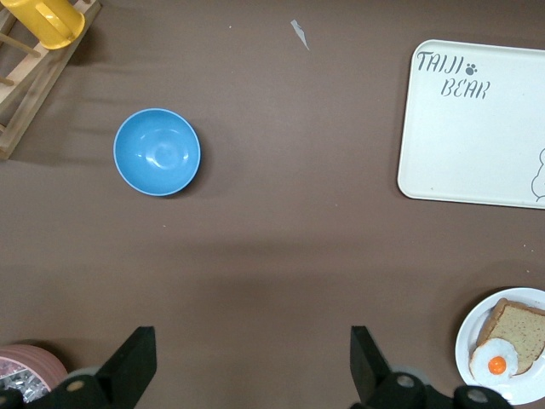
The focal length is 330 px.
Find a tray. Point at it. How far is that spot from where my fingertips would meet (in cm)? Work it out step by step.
Where the fingertips would meet: pixel (254, 333), depth ≈ 16.4 cm
Tray: pixel (473, 142), depth ≈ 56.6 cm
Forward = object depth − fingertip depth = 56.6 − 16.4 = 40.2 cm
Right of the fingertips ≈ 35.4 cm
Down from the fingertips ≈ -17.6 cm
Distance = √(forward² + right² + down²) = √(40.2² + 35.4² + (-17.6)²) = 56.4 cm
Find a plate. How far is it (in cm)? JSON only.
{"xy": [524, 388], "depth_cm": 59.0}
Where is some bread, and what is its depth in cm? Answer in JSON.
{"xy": [517, 323], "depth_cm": 55.8}
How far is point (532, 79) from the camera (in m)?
0.556
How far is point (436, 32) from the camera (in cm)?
54.6
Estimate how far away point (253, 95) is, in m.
0.552
